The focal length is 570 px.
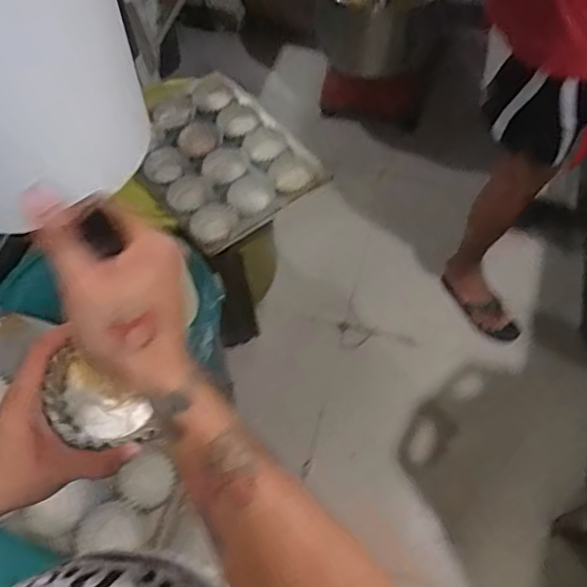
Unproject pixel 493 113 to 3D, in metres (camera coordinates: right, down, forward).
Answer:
(0.409, -0.369, 1.171)

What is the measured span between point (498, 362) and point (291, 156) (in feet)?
2.55

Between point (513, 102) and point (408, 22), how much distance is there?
70.4 centimetres

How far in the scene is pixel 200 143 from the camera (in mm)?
1251

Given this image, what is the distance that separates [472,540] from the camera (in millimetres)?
1339

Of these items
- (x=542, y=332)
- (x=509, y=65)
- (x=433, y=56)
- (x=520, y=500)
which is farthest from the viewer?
(x=433, y=56)

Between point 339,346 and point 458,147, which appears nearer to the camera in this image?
point 339,346

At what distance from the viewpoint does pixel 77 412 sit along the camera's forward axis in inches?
18.36

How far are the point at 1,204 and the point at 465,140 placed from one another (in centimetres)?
151.4

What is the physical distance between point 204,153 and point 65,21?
734 mm

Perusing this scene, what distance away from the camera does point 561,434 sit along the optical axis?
139.8cm

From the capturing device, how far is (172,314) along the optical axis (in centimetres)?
35.9

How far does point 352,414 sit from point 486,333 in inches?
17.01

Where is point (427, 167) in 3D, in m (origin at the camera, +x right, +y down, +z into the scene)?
(0.452, -0.425, 1.921)

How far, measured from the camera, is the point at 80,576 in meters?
0.39

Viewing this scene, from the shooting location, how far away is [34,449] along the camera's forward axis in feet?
1.44

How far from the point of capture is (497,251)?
1726 millimetres

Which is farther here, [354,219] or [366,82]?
[366,82]

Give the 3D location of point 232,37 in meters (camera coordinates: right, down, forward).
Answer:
(-0.230, -0.969, 2.160)

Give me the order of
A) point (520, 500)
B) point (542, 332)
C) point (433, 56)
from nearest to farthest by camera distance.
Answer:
1. point (520, 500)
2. point (542, 332)
3. point (433, 56)

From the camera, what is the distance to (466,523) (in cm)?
136.3

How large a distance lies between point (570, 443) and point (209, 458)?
1297 millimetres

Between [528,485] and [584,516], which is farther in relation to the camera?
[528,485]
